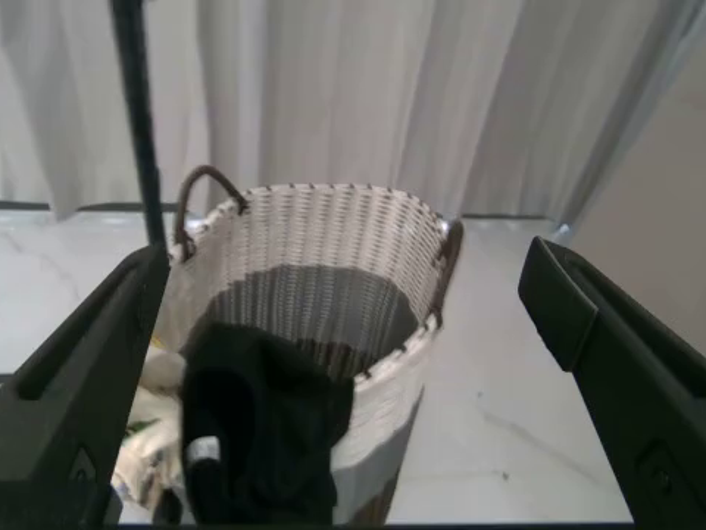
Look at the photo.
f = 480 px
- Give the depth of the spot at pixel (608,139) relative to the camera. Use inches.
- 61.8 inches
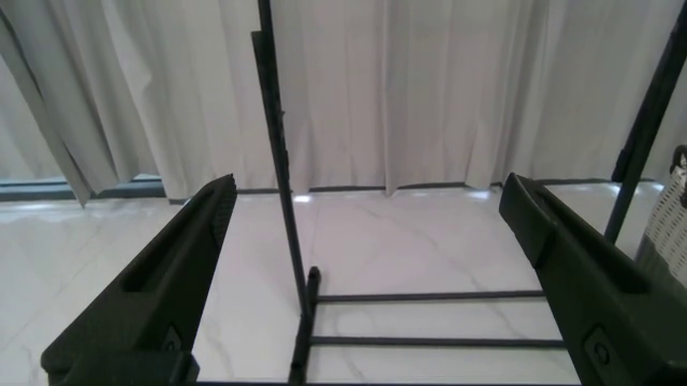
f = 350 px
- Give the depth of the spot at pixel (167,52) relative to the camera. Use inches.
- 51.8 inches
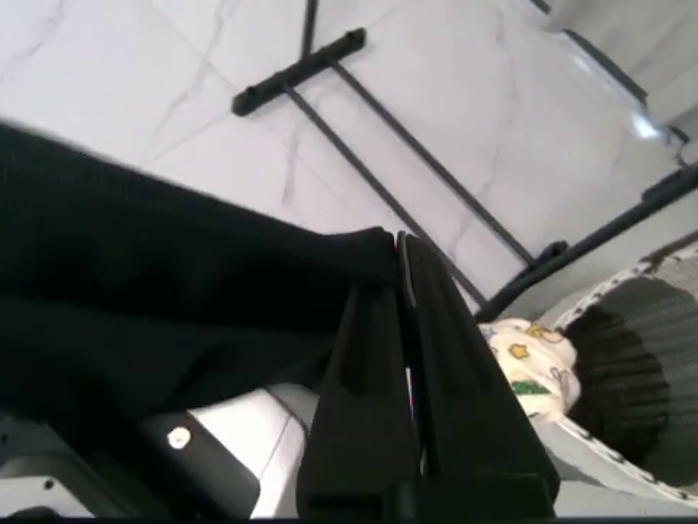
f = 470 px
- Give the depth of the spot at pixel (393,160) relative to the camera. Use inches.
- 44.3 inches
